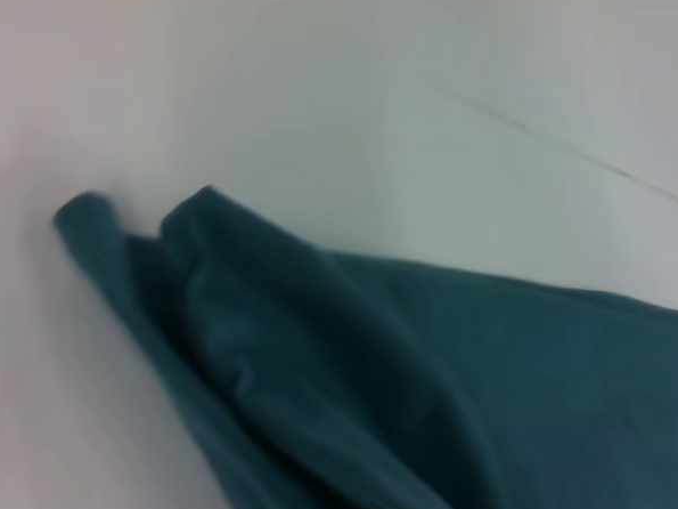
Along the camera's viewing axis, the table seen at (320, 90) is 33.9 cm out.
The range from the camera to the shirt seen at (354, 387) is 28.4 cm.
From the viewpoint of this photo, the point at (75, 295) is 22.7 cm away.
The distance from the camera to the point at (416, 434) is 29.4 cm.
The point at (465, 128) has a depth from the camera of 40.7 cm.
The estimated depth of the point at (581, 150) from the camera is 48.7 cm.
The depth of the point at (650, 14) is 68.1 cm.
